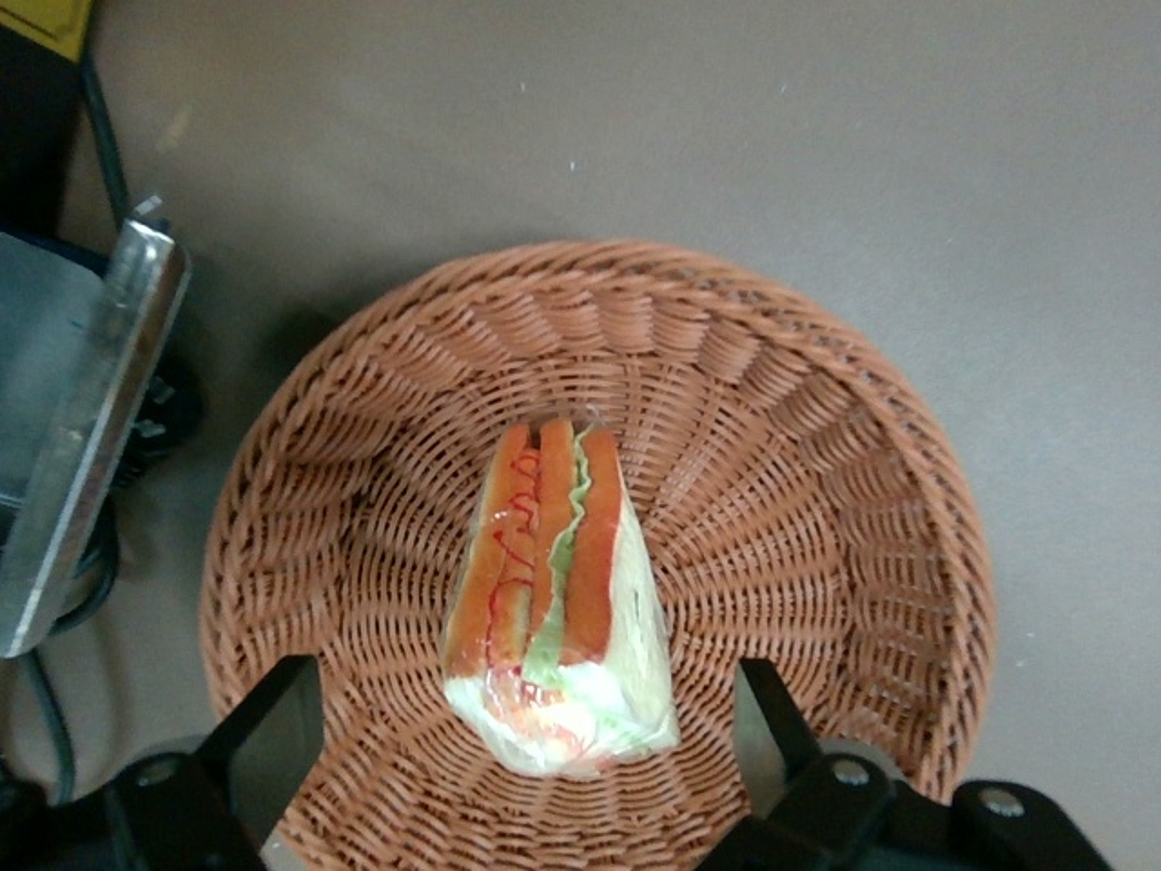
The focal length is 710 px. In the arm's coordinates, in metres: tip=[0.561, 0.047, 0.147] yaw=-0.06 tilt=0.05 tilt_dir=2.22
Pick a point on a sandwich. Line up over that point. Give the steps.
Sandwich: pixel (554, 634)
Going straight down, the gripper lands at: (539, 639)
Gap right in the picture: about 0.003 m
Gap up in the picture: about 0.000 m
Picture right, in the arm's axes = (cos(yaw), sin(yaw)) = (cos(-0.06), sin(-0.06)) = (0.998, -0.060)
Picture up, in the arm's axes = (-sin(yaw), cos(yaw)) = (0.060, 0.998)
Move = gap right * picture right + gap up * picture up = 0.003 * (0.998, -0.060) + 0.000 * (0.060, 0.998) = (0.003, 0.000) m
Target = tip + move = (0.561, 0.047) + (0.003, 0.000) = (0.564, 0.047) m
Distance to move = sqrt(0.003^2 + 0.000^2) = 0.003 m
Lined up to begin with (within 0.02 m)? 0.003 < 0.02, so yes
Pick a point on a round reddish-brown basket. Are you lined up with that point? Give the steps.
Round reddish-brown basket: pixel (795, 479)
Going straight down, the gripper lands at: (539, 639)
Gap right in the picture: about 0.096 m
Gap up in the picture: about 0.020 m
Picture right, in the arm's axes = (cos(yaw), sin(yaw)) = (cos(-0.06), sin(-0.06)) = (0.998, -0.060)
Picture up, in the arm's axes = (-sin(yaw), cos(yaw)) = (0.060, 0.998)
Move = gap right * picture right + gap up * picture up = 0.096 * (0.998, -0.060) + 0.020 * (0.060, 0.998) = (0.097, 0.014) m
Target = tip + move = (0.561, 0.047) + (0.097, 0.014) = (0.658, 0.061) m
Distance to move = sqrt(0.097^2 + 0.014^2) = 0.098 m
Lined up (within 0.02 m)? 0.098 >= 0.02, so no
